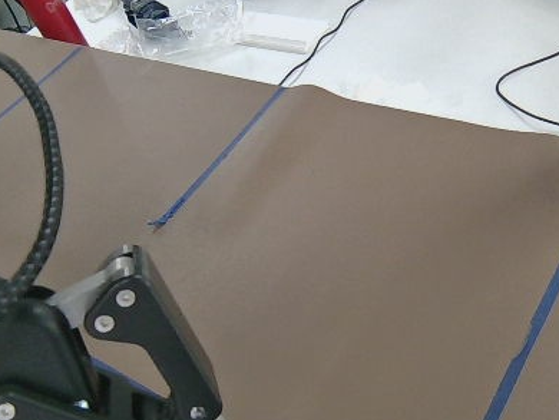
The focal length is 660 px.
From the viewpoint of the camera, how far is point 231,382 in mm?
561

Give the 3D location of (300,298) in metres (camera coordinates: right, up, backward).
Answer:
(0.019, -0.081, -0.600)

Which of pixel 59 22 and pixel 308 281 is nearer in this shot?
pixel 308 281

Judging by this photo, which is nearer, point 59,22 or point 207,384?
point 207,384

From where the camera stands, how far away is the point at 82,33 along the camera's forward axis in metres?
1.27

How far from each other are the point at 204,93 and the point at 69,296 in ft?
2.26

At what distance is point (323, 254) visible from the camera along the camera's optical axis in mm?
629

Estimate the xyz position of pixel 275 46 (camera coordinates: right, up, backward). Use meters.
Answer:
(-0.005, 0.268, -1.107)

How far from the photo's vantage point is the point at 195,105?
867 mm

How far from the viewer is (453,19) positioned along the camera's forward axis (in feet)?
3.34

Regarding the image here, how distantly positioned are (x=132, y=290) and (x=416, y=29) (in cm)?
90.6

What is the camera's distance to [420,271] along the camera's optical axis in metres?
0.58

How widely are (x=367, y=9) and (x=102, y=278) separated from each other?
978 millimetres

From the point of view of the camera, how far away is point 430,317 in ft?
1.79

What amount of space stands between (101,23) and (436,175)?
2.927ft

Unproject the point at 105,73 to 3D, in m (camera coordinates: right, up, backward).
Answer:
(-0.252, 0.197, -0.990)

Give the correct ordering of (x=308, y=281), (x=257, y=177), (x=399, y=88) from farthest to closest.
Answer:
(x=399, y=88) > (x=257, y=177) > (x=308, y=281)

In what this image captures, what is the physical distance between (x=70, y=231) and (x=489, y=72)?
1.918ft

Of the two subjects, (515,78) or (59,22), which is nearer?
(515,78)

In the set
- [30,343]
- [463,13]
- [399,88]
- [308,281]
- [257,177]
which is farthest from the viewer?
[463,13]

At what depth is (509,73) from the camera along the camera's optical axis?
0.90 metres

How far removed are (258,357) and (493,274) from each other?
0.703 feet

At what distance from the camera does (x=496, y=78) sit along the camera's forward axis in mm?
895
